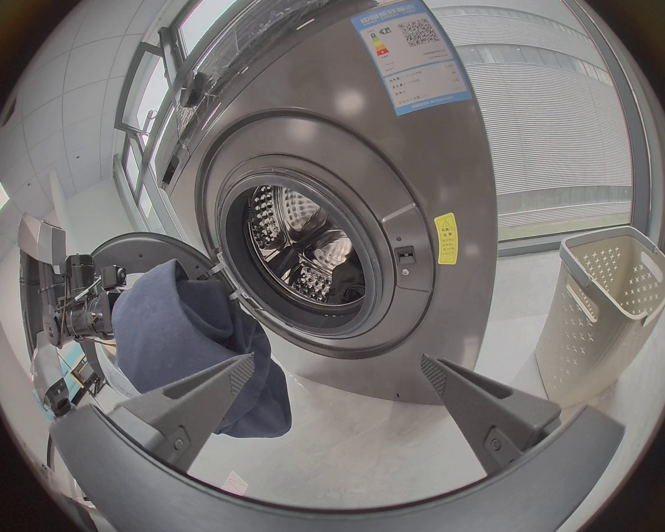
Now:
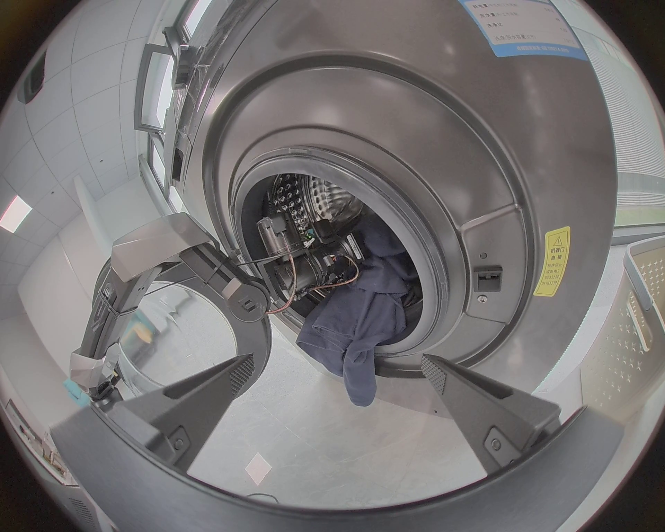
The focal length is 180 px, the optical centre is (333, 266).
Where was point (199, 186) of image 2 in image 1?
[189, 190]
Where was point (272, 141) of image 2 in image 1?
[259, 161]
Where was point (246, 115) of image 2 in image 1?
[241, 140]
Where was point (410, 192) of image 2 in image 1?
[349, 200]
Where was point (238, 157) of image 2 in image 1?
[230, 170]
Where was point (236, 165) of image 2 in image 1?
[227, 176]
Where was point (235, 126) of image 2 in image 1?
[231, 146]
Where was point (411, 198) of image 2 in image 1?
[350, 203]
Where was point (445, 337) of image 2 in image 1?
[387, 309]
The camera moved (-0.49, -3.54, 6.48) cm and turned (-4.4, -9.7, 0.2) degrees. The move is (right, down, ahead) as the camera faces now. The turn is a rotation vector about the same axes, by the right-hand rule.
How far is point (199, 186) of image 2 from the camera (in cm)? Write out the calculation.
Match in image 1: (189, 190)
Lens distortion: too large to triangulate
Depth ≈ 25.4 cm
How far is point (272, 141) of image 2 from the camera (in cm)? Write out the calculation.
Match in image 1: (259, 161)
Lens distortion: too large to triangulate
Depth ≈ 14.0 cm
